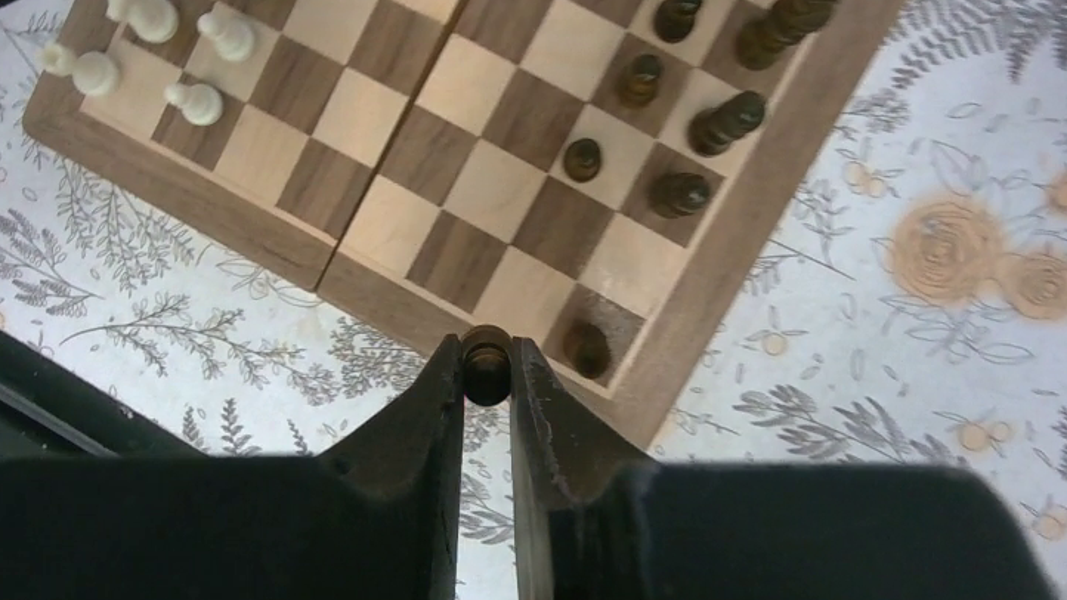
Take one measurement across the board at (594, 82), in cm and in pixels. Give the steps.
Real size: about 14.1 cm
Edges: (465, 9), (791, 194)
Size in pixels = sqrt((791 - 465)^2 + (194 - 9)^2) = 375 px
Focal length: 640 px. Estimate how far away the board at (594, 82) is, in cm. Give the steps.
Depth = focal length * real size / size in pixels = 640 * 14.1 / 375 = 24.1 cm
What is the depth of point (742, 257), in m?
0.24
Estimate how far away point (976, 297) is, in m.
0.26
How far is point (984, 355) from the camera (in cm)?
25.9
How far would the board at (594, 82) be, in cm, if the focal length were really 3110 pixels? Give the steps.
Depth = focal length * real size / size in pixels = 3110 * 14.1 / 375 = 116.9 cm
